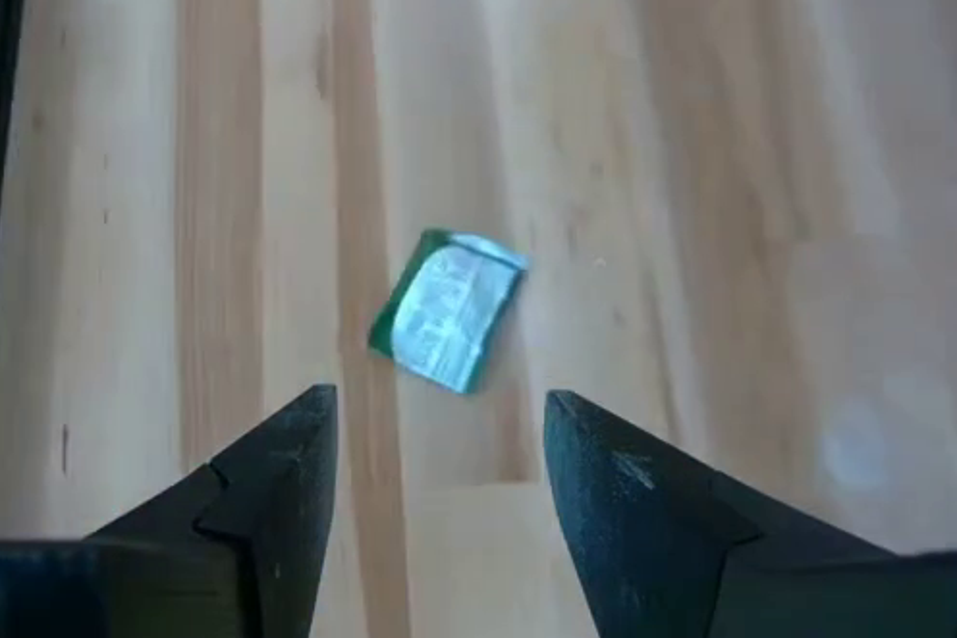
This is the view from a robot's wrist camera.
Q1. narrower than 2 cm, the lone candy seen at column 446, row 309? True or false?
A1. false

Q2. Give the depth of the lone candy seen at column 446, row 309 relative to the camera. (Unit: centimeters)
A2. 20.9 cm

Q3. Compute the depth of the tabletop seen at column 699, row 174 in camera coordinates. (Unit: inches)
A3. 8.6 in

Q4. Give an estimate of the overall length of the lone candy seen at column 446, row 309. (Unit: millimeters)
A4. 53 mm

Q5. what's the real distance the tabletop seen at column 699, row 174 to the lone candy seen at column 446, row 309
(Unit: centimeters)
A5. 10.3 cm

